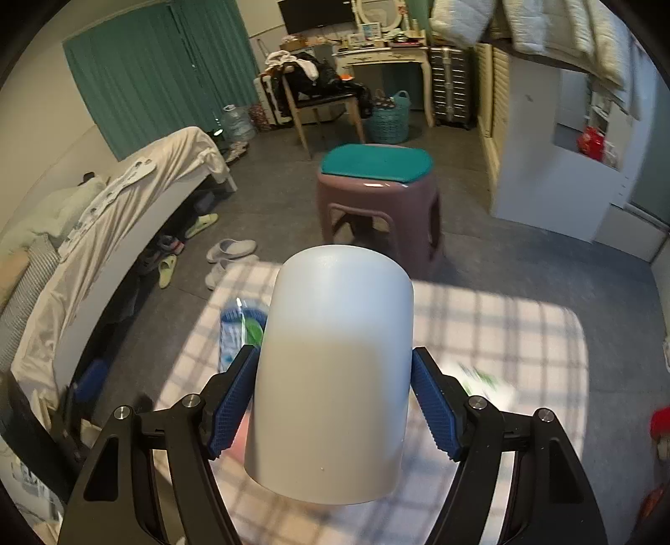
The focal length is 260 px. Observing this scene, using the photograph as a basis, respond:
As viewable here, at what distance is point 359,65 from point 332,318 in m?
2.33

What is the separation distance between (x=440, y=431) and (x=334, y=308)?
56 millimetres

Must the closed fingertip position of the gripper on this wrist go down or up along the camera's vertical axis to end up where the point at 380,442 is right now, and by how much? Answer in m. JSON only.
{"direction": "down", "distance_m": 0.019}

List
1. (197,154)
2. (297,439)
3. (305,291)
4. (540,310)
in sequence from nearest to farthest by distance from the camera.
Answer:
(297,439)
(305,291)
(540,310)
(197,154)

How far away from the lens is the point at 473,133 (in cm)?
160.9

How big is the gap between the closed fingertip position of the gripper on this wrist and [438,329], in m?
0.21

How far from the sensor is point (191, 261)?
1343mm

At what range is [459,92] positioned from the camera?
1406 millimetres

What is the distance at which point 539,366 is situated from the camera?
23.1cm

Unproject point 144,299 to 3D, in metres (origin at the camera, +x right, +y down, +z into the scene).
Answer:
(-1.164, 0.112, 1.261)

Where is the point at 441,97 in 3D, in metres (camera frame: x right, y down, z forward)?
(0.835, -1.434, 1.516)

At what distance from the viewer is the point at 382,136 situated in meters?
1.59

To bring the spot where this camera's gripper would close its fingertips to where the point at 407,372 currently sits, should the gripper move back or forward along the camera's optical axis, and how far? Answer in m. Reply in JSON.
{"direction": "back", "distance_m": 0.034}

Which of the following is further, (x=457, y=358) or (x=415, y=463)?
(x=457, y=358)

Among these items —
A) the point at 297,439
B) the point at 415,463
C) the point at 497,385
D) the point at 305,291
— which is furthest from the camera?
the point at 415,463

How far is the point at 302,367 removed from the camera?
8.2cm

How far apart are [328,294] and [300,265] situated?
0.060ft

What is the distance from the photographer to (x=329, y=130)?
2.05 meters

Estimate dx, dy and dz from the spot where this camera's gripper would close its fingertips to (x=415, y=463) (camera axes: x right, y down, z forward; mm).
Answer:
(83, 155, 85)

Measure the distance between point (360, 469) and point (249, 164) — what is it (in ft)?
7.57

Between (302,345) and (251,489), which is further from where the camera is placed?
(251,489)

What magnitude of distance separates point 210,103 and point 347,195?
347.3cm

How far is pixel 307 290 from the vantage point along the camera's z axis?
9.2cm

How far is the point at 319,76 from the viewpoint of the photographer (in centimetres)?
126.3

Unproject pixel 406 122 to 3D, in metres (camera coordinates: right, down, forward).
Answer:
(0.514, -1.141, 1.549)

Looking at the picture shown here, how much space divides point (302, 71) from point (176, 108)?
2226mm

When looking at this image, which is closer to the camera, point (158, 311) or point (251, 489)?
point (251, 489)
